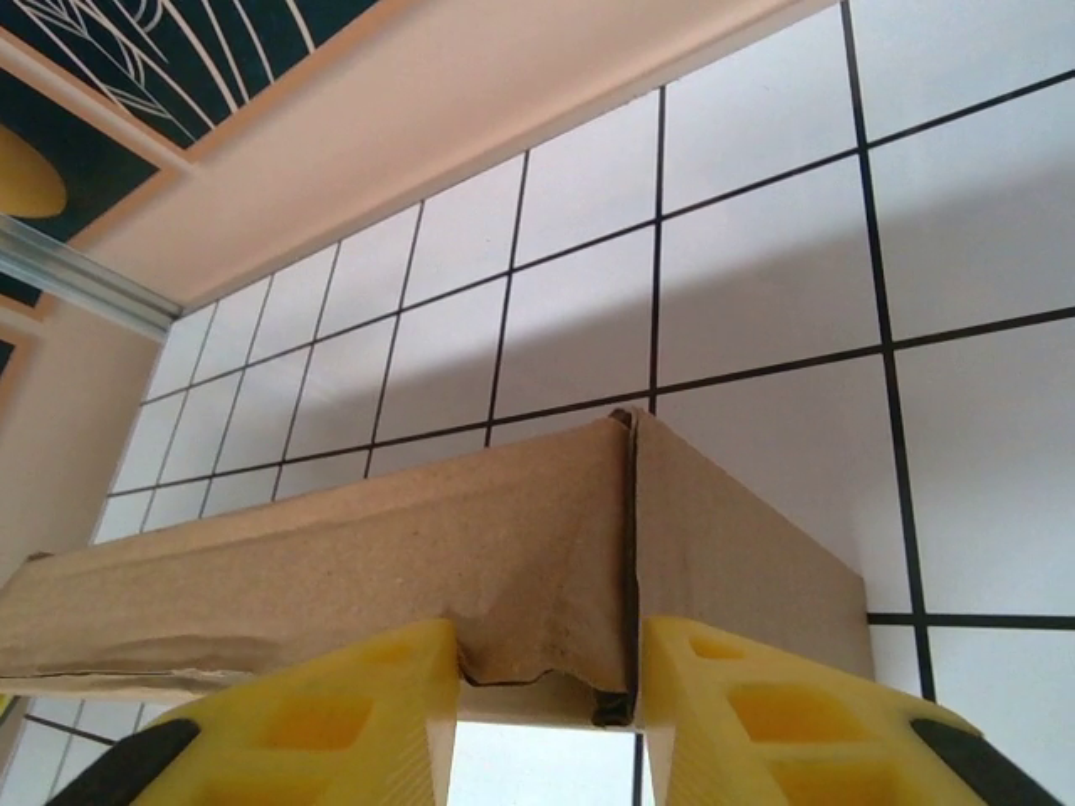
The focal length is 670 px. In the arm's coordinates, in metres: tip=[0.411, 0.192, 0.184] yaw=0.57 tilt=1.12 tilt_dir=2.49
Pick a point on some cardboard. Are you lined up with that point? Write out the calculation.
Cardboard: at (546, 541)
Where the gripper would land, going straight down: (551, 654)
Error right in the image ≈ -0.003 m
Error up in the image ≈ 0.018 m
Image right, in the arm's axes = (cos(yaw), sin(yaw)) = (cos(0.57), sin(0.57)) = (0.842, 0.540)
Image up, in the arm's axes = (-sin(yaw), cos(yaw)) = (-0.540, 0.842)
Move = error right * image right + error up * image up = -0.003 * (0.842, 0.540) + 0.018 * (-0.540, 0.842) = (-0.012, 0.014) m
Target = tip + move = (0.411, 0.192) + (-0.012, 0.014) = (0.399, 0.206) m
Length of the move = sqrt((-0.012)^2 + 0.014^2) = 0.018 m
Lined up (within 0.02 m)? 0.018 < 0.02, so yes
